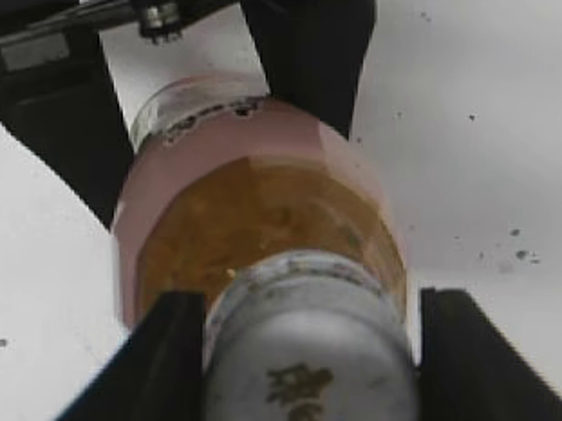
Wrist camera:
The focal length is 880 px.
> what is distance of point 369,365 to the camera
It's roughly 112mm from the lens.
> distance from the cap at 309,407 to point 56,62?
~106mm
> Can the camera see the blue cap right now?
no
